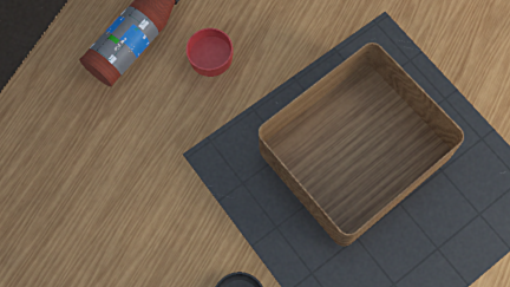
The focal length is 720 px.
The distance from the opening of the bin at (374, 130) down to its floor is 2.1 inches.
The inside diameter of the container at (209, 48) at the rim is 1.9 inches.
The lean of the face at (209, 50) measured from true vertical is 90°.
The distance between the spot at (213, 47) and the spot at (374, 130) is 7.8 inches.
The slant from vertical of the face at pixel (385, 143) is 90°.
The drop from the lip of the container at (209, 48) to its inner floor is 0.6 inches.
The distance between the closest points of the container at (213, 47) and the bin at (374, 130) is 3.5 inches.
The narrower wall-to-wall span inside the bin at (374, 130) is 5.4 inches.
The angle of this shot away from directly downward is 18°.
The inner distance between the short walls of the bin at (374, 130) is 6.1 inches.
